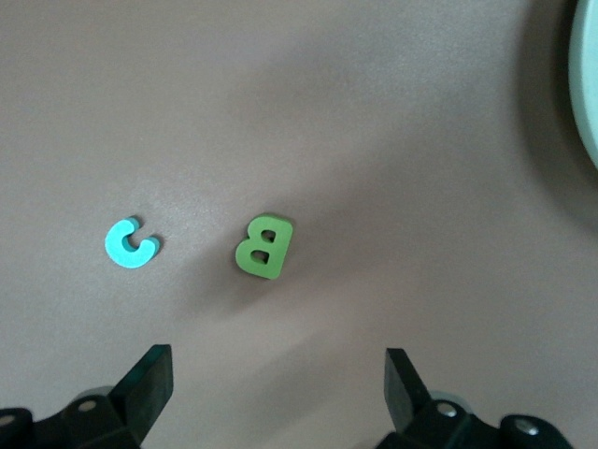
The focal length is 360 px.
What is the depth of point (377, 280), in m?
0.202
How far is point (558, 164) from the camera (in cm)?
19.6
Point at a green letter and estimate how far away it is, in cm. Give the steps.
Pixel: (268, 231)
Edge pixels: (254, 274), (272, 215)
Apparent size = √((272 − 254)² + (274 − 215)²) = 62 px
Real size ≈ 3.2 cm
Depth = focal length × real size / apparent size = 360 × 3.2 / 62 = 18.6 cm
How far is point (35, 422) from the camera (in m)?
0.104
